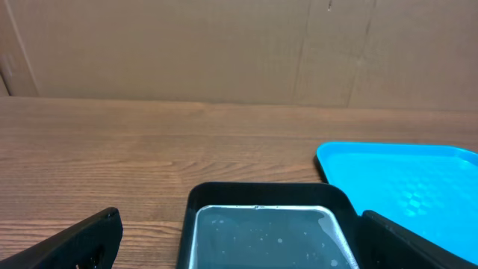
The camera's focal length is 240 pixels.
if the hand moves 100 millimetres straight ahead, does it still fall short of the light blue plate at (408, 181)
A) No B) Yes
B

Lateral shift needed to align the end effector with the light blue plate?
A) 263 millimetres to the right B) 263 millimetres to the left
A

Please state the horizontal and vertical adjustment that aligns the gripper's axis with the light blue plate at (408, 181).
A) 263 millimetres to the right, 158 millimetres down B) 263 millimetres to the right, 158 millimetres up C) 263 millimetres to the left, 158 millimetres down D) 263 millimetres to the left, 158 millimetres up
A

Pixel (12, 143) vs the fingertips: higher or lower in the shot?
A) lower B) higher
B

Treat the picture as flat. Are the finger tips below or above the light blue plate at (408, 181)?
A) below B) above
A

